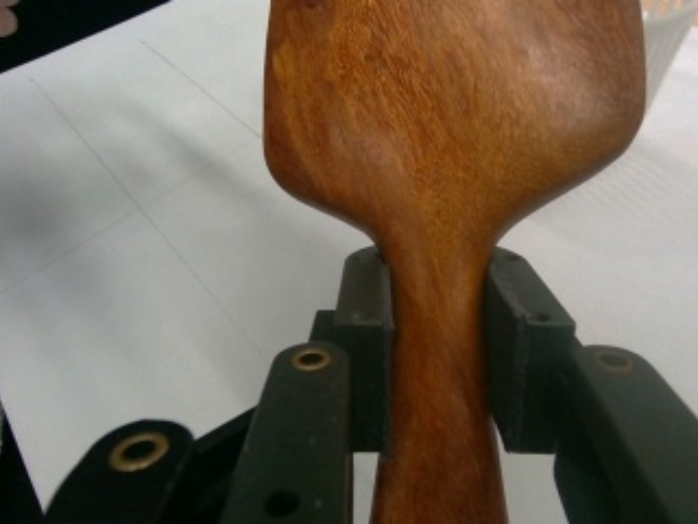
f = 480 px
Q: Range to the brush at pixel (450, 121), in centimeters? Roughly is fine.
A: 8 cm.
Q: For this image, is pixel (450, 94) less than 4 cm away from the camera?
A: Nope.
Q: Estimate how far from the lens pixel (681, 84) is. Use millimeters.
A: 305 mm.
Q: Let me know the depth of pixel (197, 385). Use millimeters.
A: 235 mm.
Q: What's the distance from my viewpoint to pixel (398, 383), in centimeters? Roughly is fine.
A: 8 cm.
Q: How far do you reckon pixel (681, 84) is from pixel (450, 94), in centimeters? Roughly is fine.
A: 32 cm.
